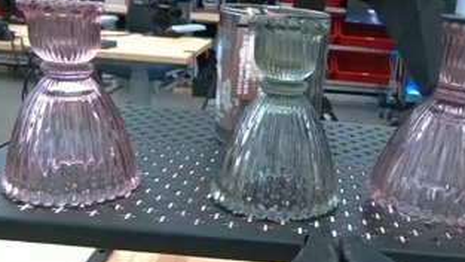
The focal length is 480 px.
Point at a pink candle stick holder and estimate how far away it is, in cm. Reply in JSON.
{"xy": [72, 104], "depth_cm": 22.3}
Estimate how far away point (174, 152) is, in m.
0.30
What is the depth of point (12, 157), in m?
0.22
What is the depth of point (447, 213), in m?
0.23
